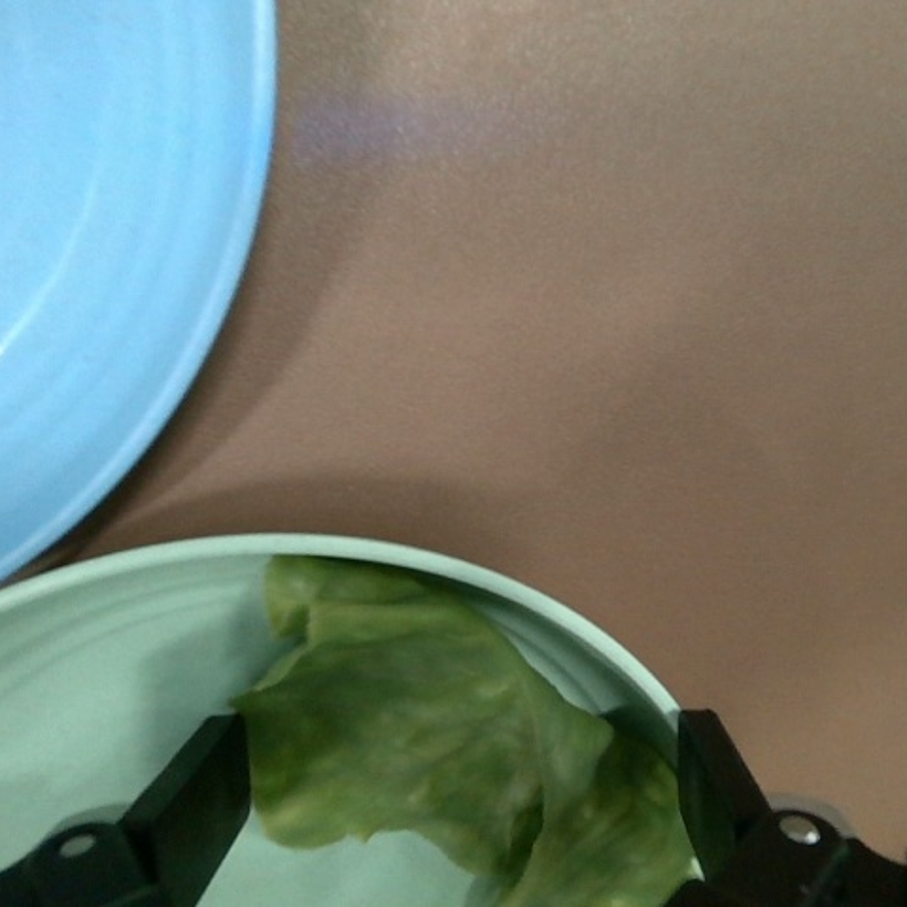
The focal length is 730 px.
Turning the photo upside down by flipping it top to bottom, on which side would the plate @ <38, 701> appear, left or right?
Left.
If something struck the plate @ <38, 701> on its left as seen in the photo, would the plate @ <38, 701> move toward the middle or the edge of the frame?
The middle.
